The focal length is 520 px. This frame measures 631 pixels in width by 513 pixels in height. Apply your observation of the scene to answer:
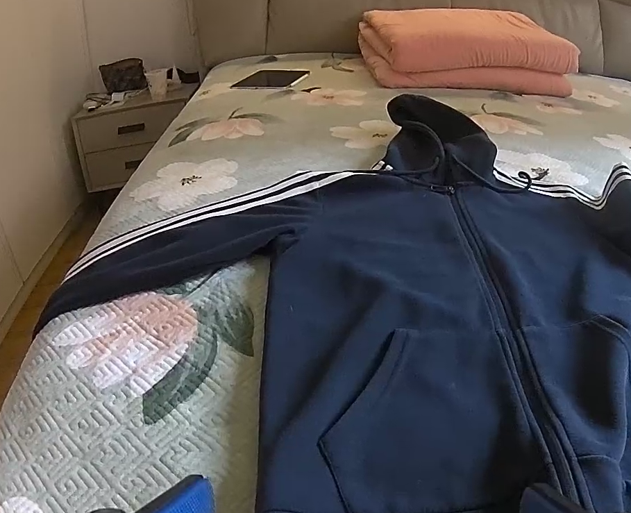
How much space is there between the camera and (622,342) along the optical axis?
0.435m

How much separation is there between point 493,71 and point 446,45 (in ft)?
0.542

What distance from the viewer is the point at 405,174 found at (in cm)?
80.5

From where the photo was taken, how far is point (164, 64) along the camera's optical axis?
204.8 cm

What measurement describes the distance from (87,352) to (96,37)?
197.6cm

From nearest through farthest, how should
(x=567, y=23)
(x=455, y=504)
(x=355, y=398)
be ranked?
1. (x=455, y=504)
2. (x=355, y=398)
3. (x=567, y=23)

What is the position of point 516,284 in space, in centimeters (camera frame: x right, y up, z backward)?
(23.0, -2.7, -55.7)

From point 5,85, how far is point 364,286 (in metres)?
1.507

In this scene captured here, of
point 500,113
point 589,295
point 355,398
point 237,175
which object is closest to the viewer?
point 355,398

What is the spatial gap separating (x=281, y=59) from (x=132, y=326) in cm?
150.1

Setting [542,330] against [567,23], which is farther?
[567,23]

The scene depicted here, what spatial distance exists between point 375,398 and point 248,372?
12.5 centimetres

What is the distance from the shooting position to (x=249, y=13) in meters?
1.797

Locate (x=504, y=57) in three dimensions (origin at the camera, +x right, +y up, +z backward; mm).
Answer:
(540, 624, -1394)

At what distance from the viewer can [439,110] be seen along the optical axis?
97.9 centimetres

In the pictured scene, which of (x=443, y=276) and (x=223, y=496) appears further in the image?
(x=443, y=276)

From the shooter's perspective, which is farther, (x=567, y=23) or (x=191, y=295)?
(x=567, y=23)

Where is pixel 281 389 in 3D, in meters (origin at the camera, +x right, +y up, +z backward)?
(-0.030, -0.113, -0.431)

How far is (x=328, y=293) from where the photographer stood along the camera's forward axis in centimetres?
55.1

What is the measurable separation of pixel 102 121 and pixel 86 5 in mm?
625

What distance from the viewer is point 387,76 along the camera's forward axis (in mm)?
1444

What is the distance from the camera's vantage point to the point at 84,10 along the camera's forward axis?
191.1cm

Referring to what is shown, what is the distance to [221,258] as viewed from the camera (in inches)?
24.33
